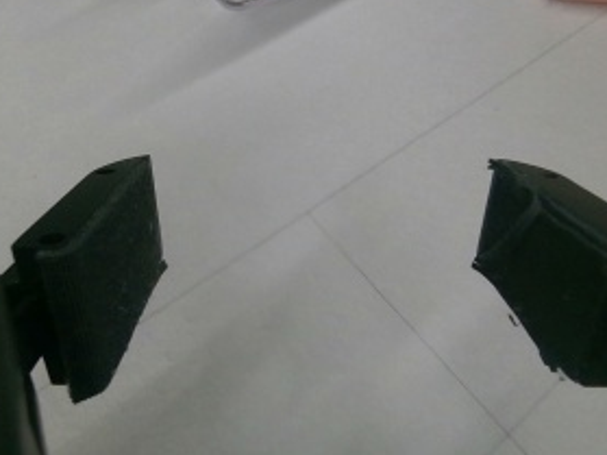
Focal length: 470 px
Pixel x=203, y=331 from pixel x=410, y=294, distance in cm? Tell me briefly.
It comes to 7 cm.
Please report the distance between the lens and pixel x=203, y=331. Report lengths in cm. Tell me briefly.
It's roughly 15 cm from the lens.
What's the distance from my viewpoint to pixel x=453, y=62 in cm? Tell me briefly.
21 cm, roughly.
Estimate the extra distance from the camera to pixel x=516, y=46 compared with pixel x=410, y=294. Report lengths in cm. Tell me briefly.
Looks like 6 cm.
Which is closer to the camera if you compare pixel x=181, y=318 and pixel x=464, y=203? Tell me briefly.
Pixel x=181, y=318.
Report the depth value at pixel x=392, y=48. Report lengths in cm. Tell me briefly.
Looks like 21 cm.
How far is pixel x=453, y=62 away from pixel x=516, y=46 in cm? Tell me briefly.
Approximately 3 cm.
